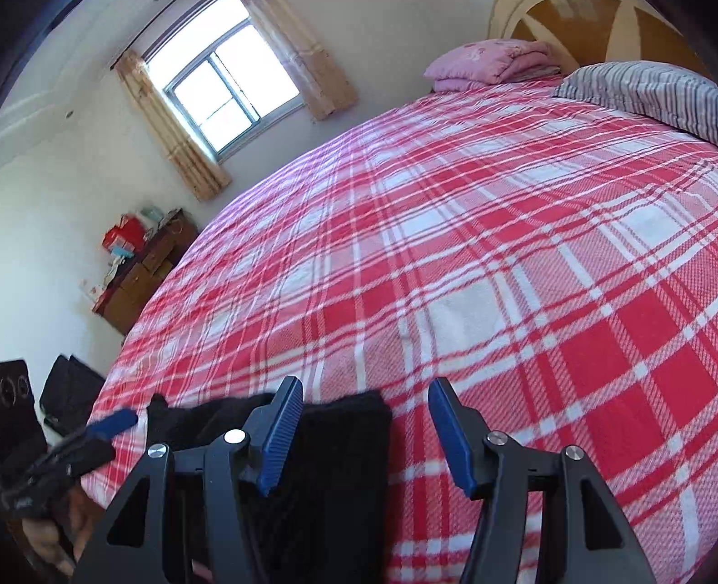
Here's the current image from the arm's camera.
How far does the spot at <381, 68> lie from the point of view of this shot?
63.8 inches
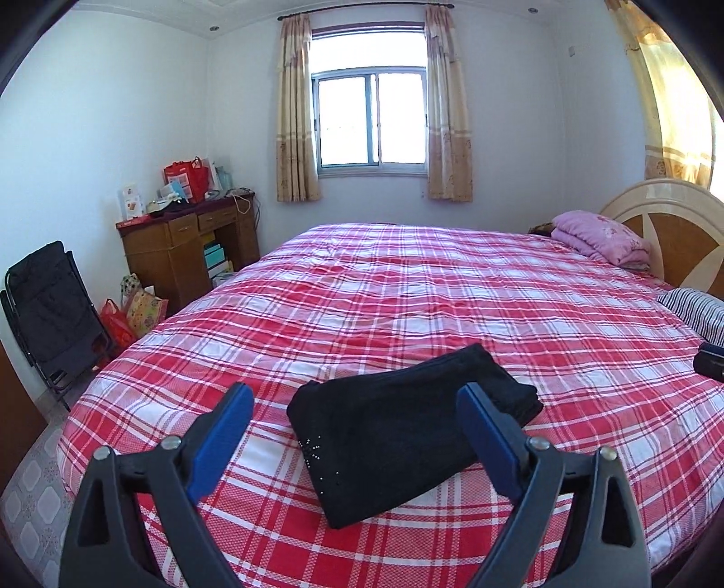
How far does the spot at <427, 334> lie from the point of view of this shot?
18.8 inches
